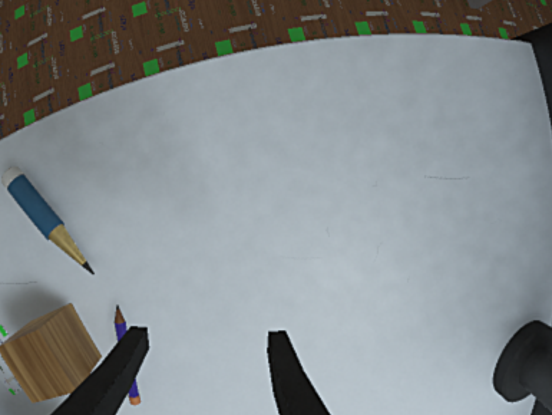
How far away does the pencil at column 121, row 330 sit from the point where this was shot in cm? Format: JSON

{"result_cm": 19.8}

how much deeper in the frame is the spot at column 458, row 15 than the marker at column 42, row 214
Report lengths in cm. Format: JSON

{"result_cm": 94.5}

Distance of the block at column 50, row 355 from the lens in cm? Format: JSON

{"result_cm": 15.4}

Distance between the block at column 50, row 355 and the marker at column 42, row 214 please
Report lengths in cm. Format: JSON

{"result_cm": 9.3}

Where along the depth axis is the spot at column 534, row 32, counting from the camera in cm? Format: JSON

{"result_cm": 21.6}

